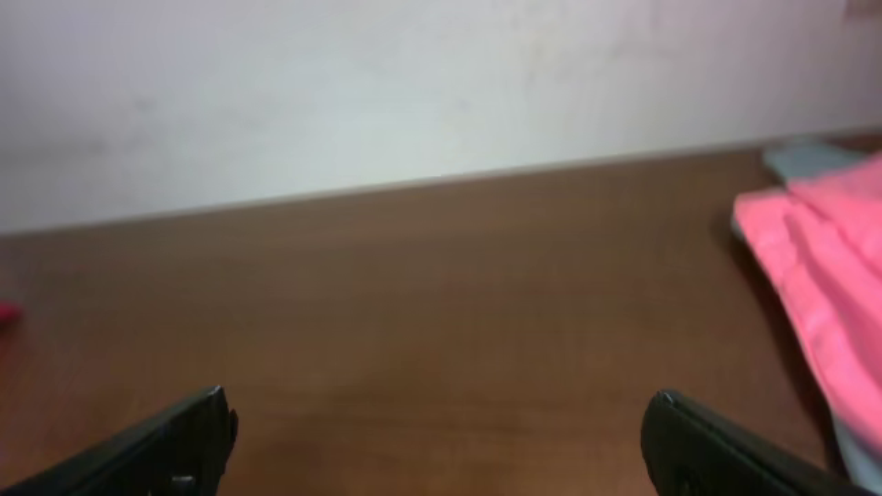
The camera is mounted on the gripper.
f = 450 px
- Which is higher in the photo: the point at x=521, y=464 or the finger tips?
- In the photo, the finger tips appear higher than the point at x=521, y=464.
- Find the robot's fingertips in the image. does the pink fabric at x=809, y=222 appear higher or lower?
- In the image, the pink fabric at x=809, y=222 appears higher than the robot's fingertips.
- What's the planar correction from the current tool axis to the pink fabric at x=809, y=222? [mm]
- Shift 272 mm right and 47 mm down.
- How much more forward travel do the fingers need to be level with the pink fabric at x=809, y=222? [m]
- That'd be 0.233 m.
